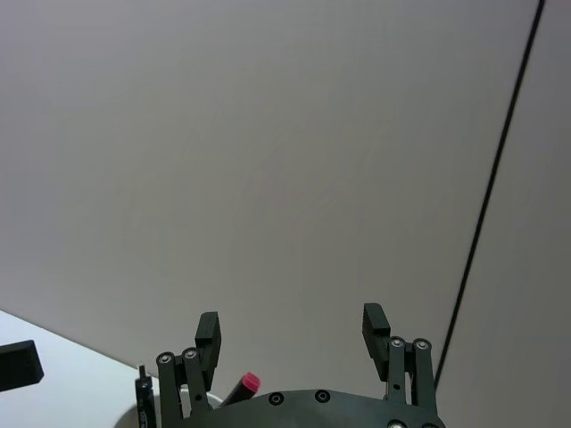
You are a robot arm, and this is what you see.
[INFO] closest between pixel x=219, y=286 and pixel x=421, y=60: Pixel x=421, y=60
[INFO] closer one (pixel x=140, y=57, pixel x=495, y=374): Pixel x=495, y=374
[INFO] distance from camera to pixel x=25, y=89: 432 millimetres
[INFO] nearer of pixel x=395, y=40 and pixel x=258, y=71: Pixel x=395, y=40
